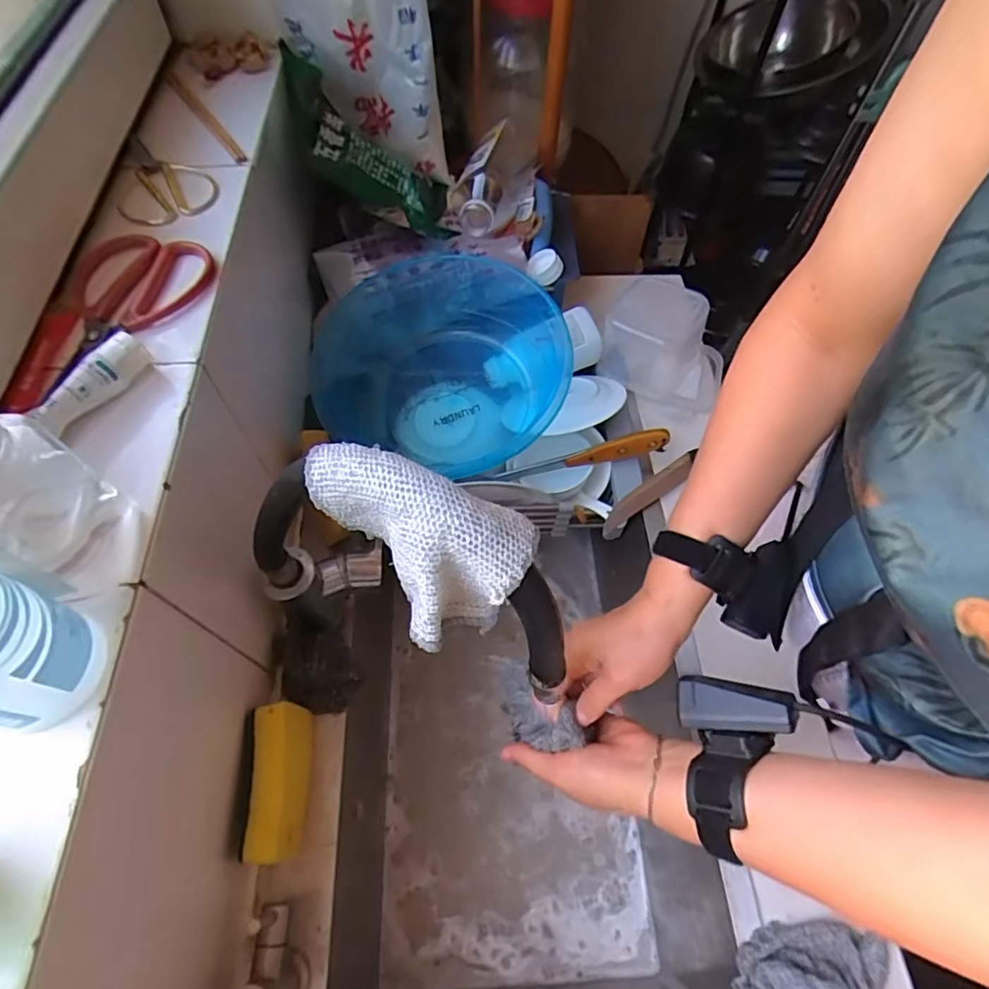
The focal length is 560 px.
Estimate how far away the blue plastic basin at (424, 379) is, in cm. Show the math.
Opposite edges: (309, 371), (572, 371)
True size ≈ 33.4 cm
Apparent size = 572 - 309 = 263 px
Distance = focal length · true size / apparent size = 560 · 33.4 / 263 = 71.1 cm
